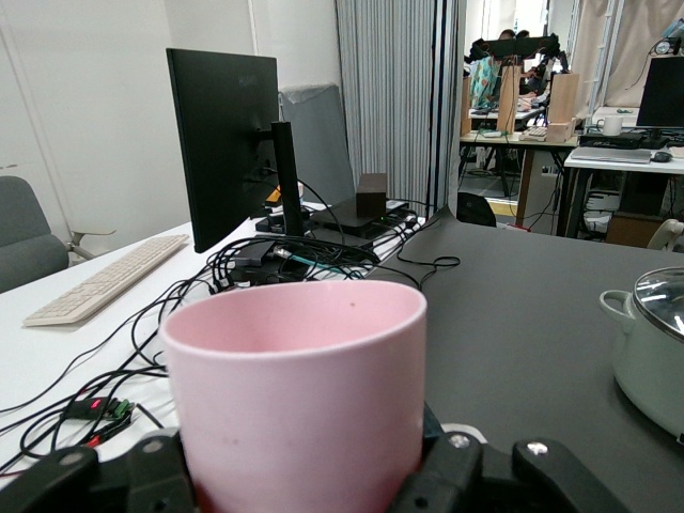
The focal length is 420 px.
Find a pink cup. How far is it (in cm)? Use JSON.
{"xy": [297, 404], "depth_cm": 9.2}
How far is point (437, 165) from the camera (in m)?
1.204
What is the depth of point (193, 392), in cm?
9.4
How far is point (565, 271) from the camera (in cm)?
89.7
